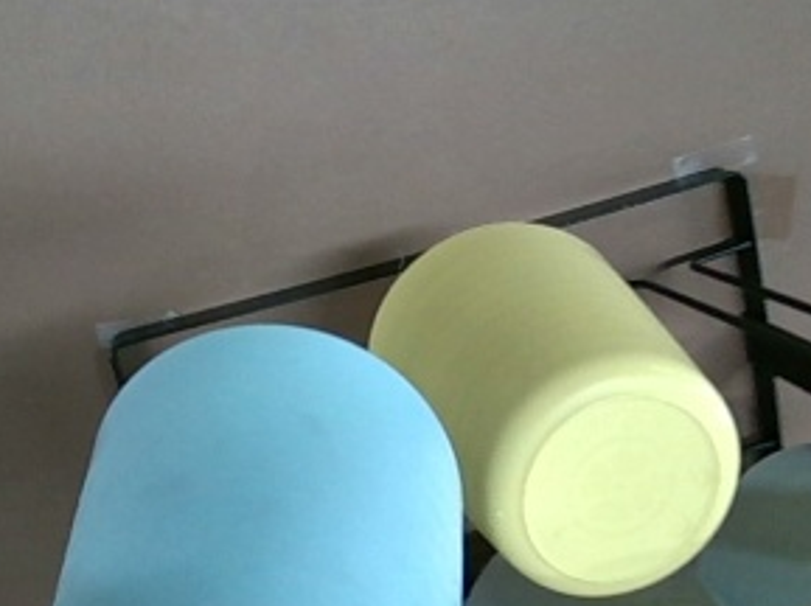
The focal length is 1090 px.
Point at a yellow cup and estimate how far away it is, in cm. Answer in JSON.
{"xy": [593, 439], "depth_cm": 22.8}
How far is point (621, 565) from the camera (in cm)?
23.7
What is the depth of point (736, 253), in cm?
39.9
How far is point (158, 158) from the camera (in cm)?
35.6
